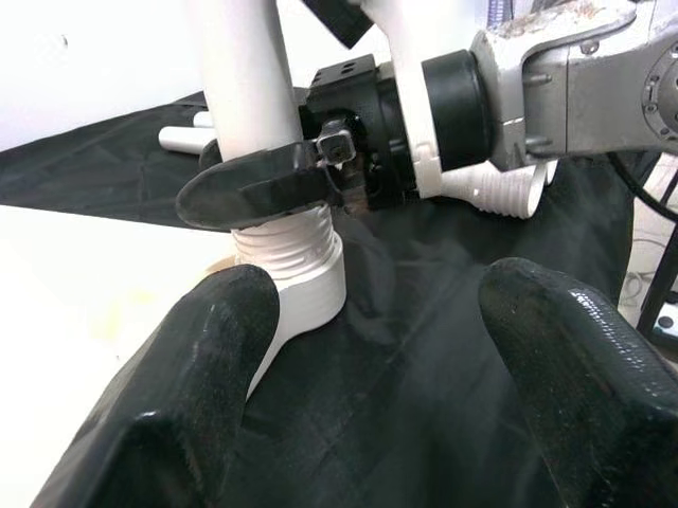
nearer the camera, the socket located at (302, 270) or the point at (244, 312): the point at (244, 312)
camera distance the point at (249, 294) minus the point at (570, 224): -19.1 cm
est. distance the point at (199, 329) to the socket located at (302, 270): 13.1 cm
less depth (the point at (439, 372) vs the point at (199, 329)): the point at (199, 329)
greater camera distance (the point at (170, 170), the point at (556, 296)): the point at (170, 170)
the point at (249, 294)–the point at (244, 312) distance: 0.6 cm
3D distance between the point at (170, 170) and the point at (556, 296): 39.2 cm
